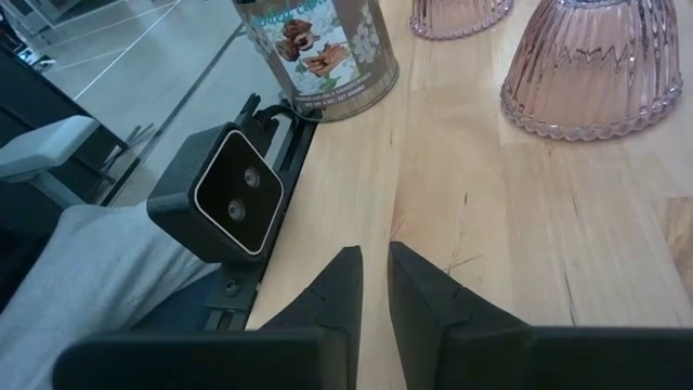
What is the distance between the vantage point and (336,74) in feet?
0.65

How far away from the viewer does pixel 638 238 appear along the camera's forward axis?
117 mm

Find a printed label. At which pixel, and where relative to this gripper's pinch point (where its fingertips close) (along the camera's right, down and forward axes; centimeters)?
(319, 54), offset (-2.3, -9.4, 7.9)

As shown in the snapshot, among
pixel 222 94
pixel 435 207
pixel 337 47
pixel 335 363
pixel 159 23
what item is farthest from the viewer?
pixel 159 23

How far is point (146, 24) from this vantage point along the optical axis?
12.340 ft

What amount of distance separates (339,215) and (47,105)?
2.30m

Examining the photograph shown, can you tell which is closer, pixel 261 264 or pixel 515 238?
pixel 515 238

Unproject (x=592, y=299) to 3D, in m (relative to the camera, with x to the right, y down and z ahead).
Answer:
(0.080, 0.033, 0.111)

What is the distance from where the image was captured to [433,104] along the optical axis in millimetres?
198

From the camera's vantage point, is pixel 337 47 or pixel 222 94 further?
pixel 222 94

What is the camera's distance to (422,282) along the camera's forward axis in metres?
0.08

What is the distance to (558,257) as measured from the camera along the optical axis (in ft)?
0.40

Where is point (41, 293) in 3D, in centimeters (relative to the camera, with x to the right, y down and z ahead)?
(-42.3, 13.7, 49.0)

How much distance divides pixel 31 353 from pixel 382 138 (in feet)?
1.74

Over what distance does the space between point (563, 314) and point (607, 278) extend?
0.76 inches

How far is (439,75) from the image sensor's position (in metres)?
0.21

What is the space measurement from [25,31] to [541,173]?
5.70 meters

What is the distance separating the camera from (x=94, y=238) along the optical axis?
562mm
